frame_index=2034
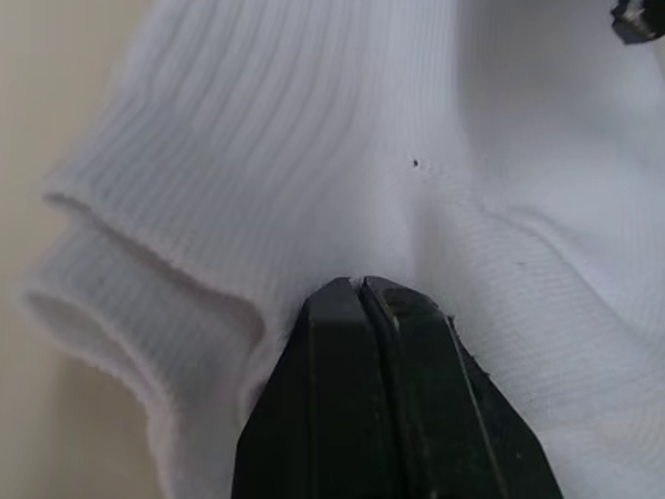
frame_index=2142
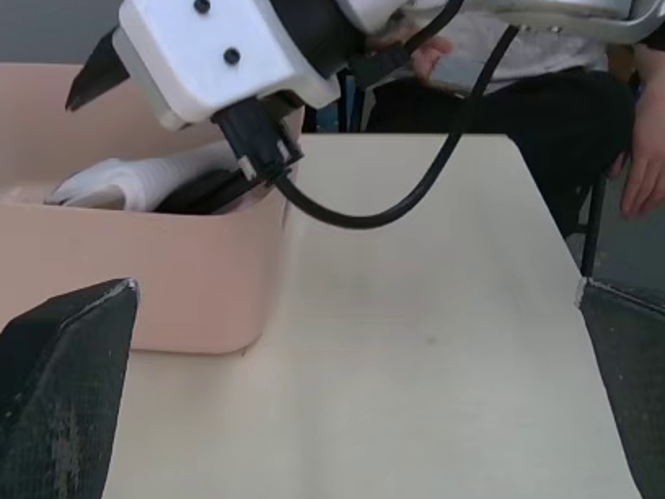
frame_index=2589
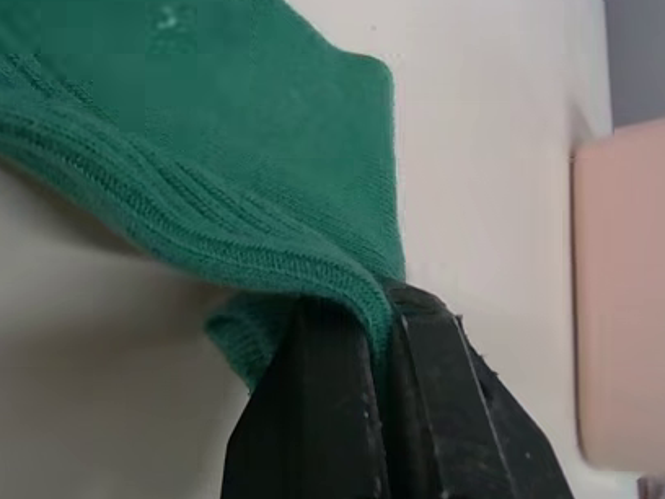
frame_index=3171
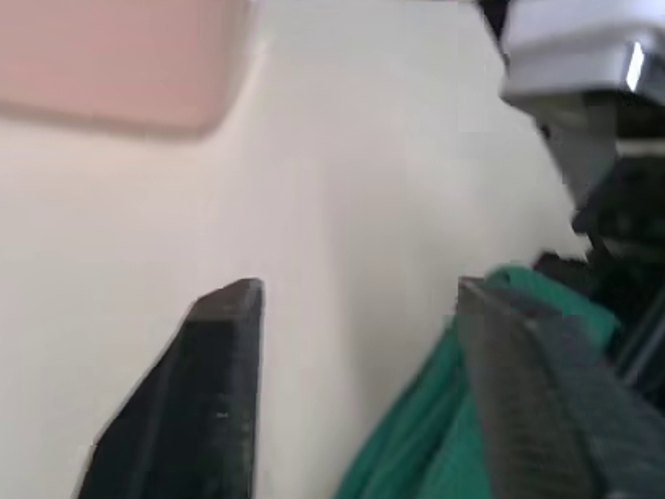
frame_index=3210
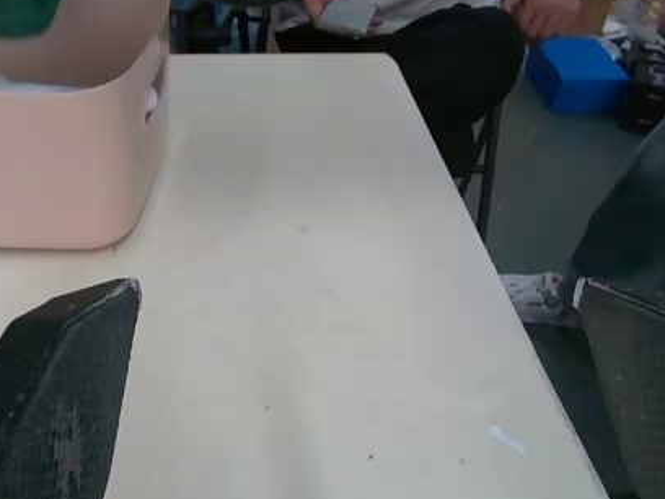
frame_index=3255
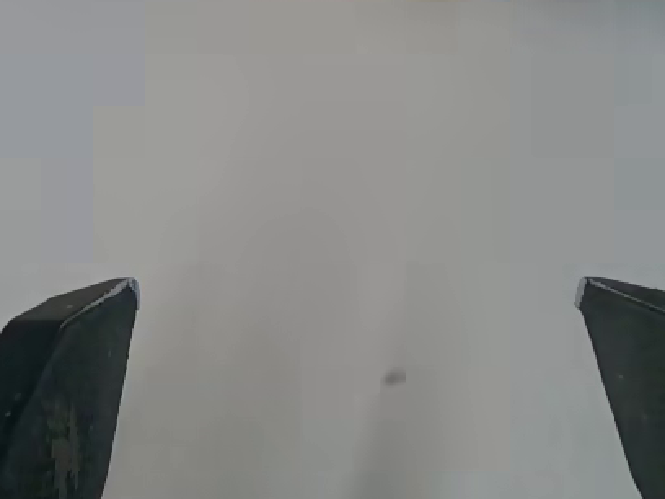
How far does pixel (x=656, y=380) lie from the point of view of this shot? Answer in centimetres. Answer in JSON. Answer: {"estimate_cm": 8.2}
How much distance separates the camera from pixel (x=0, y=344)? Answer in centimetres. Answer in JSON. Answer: {"estimate_cm": 6.9}
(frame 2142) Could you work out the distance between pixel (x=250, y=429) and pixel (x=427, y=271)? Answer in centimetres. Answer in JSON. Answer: {"estimate_cm": 16.2}
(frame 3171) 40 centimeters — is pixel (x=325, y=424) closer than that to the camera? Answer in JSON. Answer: {"estimate": true}
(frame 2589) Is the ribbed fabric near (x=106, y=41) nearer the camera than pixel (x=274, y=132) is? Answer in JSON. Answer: {"estimate": true}
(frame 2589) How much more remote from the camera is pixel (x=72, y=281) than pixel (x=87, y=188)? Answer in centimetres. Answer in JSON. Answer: {"estimate_cm": 2.2}
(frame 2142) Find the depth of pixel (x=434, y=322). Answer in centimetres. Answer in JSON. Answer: {"estimate_cm": 38.5}
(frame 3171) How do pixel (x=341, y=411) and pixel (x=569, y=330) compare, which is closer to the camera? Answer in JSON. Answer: {"estimate": "pixel (x=569, y=330)"}
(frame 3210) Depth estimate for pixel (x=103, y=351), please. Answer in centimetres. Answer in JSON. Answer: {"estimate_cm": 8.2}
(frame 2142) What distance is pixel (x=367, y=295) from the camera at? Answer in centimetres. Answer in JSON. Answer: {"estimate_cm": 40.3}
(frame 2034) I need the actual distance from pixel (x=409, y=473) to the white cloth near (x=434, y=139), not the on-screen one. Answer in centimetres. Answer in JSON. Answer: {"estimate_cm": 6.3}
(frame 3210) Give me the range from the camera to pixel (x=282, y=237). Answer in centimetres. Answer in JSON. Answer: {"estimate_cm": 38.1}
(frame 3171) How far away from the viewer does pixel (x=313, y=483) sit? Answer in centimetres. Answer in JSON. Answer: {"estimate_cm": 21.7}
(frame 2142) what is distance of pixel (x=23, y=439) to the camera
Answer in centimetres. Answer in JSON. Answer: {"estimate_cm": 6.0}
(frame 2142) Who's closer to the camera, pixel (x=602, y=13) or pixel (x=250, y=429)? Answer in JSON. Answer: {"estimate": "pixel (x=602, y=13)"}
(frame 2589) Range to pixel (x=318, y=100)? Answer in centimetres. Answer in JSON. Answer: {"estimate_cm": 13.7}
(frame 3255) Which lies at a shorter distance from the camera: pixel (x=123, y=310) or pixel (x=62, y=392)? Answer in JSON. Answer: {"estimate": "pixel (x=62, y=392)"}
